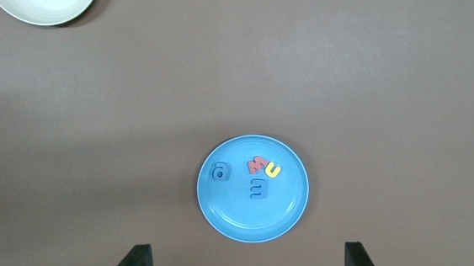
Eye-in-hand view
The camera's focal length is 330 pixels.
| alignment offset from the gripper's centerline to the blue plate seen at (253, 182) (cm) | left 1.7; down 8.5 |
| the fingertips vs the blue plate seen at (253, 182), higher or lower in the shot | lower |
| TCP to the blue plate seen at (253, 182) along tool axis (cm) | 42.1 |
